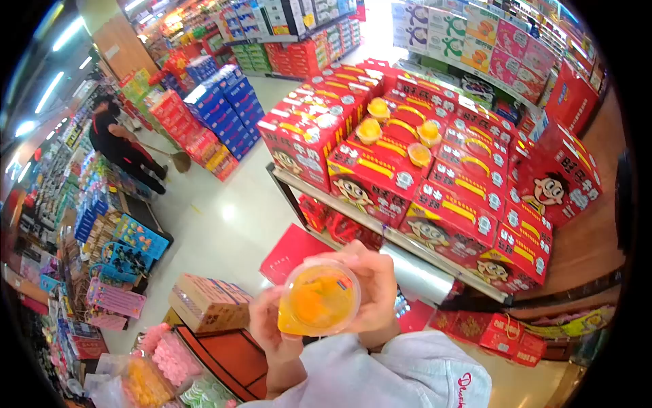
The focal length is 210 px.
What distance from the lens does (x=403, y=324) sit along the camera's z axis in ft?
3.869

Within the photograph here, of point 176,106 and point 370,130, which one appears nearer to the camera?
point 370,130

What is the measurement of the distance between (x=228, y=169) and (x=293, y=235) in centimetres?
103.3

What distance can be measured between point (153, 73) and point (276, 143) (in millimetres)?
2659

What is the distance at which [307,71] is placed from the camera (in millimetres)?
2331

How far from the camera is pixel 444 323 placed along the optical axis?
3.147ft

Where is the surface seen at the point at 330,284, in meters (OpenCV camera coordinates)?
(0.015, 0.072, 0.173)

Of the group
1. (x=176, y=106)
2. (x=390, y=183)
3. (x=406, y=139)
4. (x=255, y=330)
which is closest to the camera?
(x=255, y=330)

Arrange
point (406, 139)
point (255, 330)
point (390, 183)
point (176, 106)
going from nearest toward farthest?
point (255, 330)
point (390, 183)
point (406, 139)
point (176, 106)

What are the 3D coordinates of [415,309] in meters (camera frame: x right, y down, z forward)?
(0.689, 0.726, 1.169)

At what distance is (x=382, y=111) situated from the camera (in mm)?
609

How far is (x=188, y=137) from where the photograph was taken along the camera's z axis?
1666mm

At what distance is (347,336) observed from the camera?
40.2 cm

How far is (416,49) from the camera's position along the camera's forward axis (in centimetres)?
129.9

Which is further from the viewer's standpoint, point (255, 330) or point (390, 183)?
point (390, 183)

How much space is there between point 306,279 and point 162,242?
80.04 inches

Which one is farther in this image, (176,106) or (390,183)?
(176,106)

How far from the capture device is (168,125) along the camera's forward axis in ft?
4.720

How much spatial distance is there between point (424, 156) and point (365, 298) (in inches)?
18.39

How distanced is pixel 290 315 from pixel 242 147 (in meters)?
2.092

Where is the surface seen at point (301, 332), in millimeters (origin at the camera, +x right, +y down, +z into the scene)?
(-11, 114, 159)

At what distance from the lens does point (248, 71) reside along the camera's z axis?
2.859 m

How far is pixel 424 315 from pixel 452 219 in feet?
3.751
